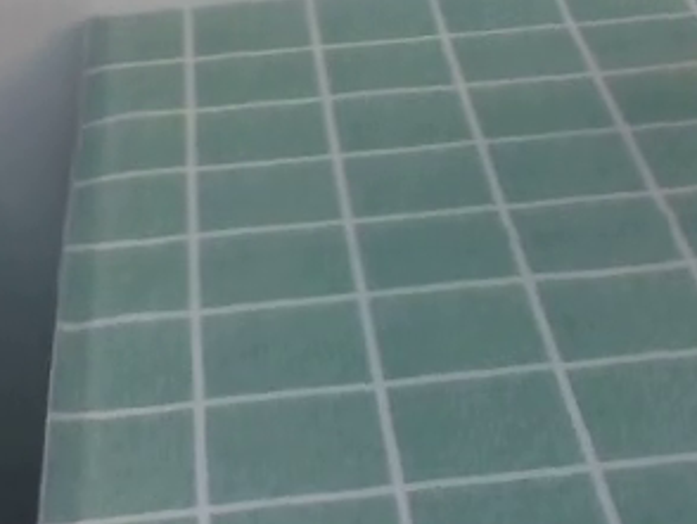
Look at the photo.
### Please identify which of the surface at <472, 330> and the surface at <74, 88> is nearest the camera.
the surface at <472, 330>

### Which sits in front relative to the camera, the surface at <169, 79> or the surface at <186, 321>?
the surface at <186, 321>

### When you look at this picture and think about how far things are from the camera, which would you say is nearer, the surface at <672, 22> or the surface at <693, 302>?
the surface at <693, 302>

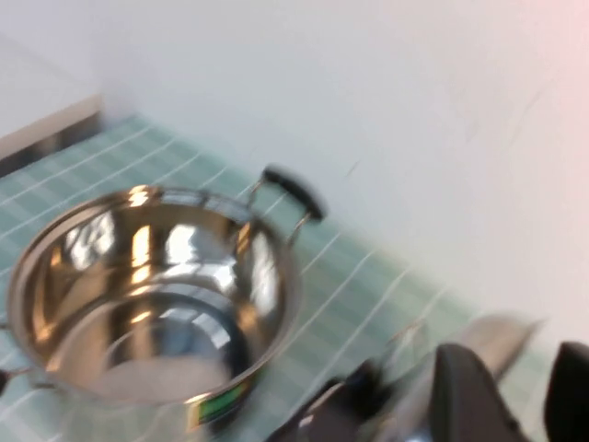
### Please identify which of the surface at <451, 127> and the surface at <561, 57> is nearest the camera.
the surface at <561, 57>

### Which sits in front relative to the camera, the surface at <51, 255> or the surface at <320, 145>?
the surface at <51, 255>

### When you look at this picture and think about how far things are from the camera, which would you say is nearer, the surface at <356, 74> or the surface at <529, 82>?
the surface at <529, 82>

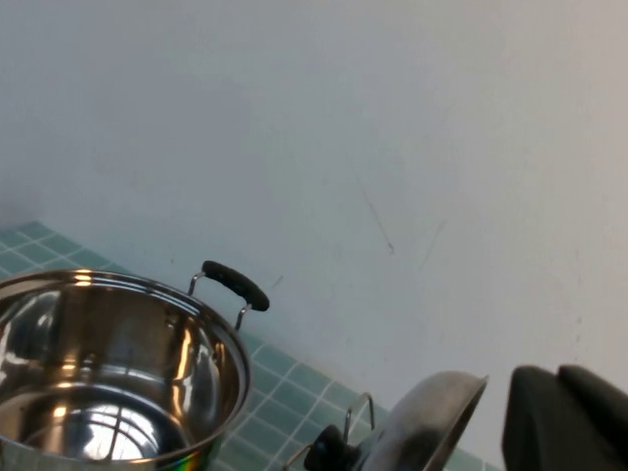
### Which sits in front relative to the camera, the surface at <330, 182> or the surface at <486, 122>?
the surface at <486, 122>

### When you look at this picture and think about how far things are from the camera, which would you say is nearer, the surface at <206, 381> or the surface at <150, 160>?
the surface at <206, 381>

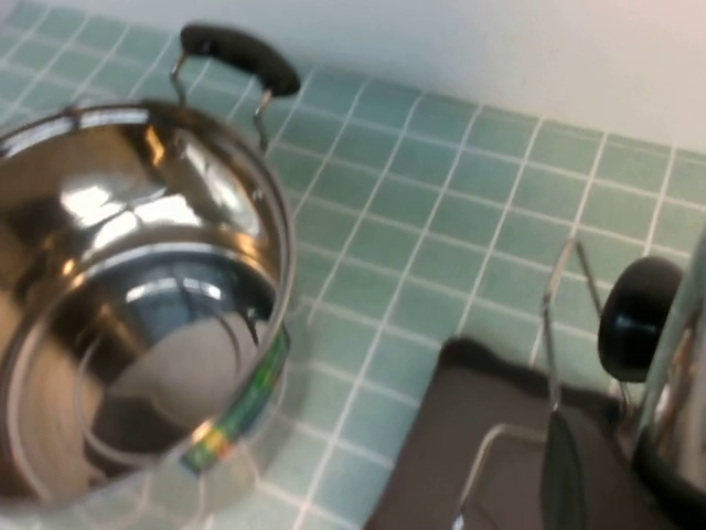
### When you look at this picture and think about how far things are from the camera, which would you say is nearer, the surface at <189, 449> or the surface at <224, 162>?
the surface at <189, 449>

